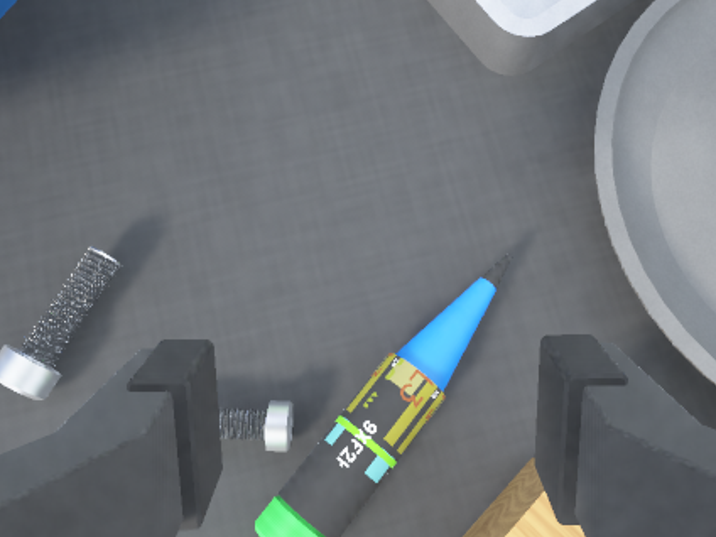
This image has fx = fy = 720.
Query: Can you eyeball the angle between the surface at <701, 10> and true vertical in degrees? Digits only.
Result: 54
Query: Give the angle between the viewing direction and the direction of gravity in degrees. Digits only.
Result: 15
